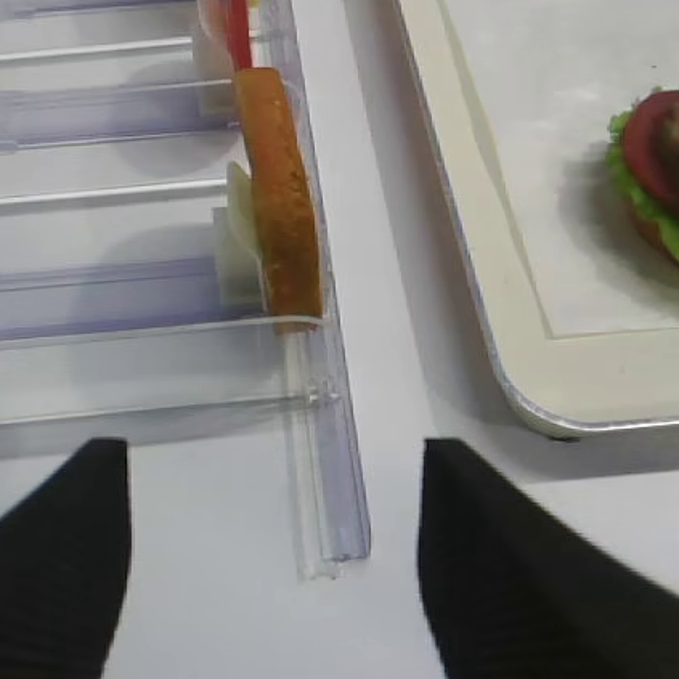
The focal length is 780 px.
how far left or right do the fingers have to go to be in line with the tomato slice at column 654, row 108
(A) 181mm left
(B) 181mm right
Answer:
(B)
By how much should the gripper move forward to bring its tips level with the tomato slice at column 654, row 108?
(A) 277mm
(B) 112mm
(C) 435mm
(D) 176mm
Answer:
(A)
